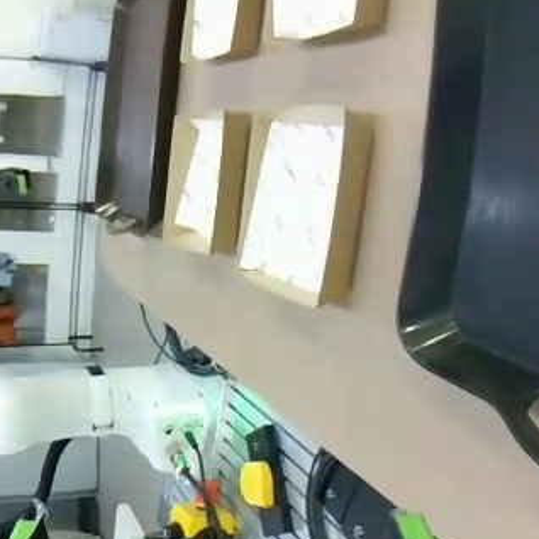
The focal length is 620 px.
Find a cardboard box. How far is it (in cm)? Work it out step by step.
Pixel: (307, 175)
Endpoints: (289, 299), (316, 108)
Size in pixels = sqrt((316 - 289)^2 + (299 - 108)^2) = 193 px
Actual size: about 14.7 cm
Distance = focal length * actual size / size in pixels = 620 * 14.7 / 193 = 47.2 cm
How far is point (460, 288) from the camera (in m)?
0.333
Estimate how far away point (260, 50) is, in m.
0.536
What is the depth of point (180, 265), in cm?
73.3
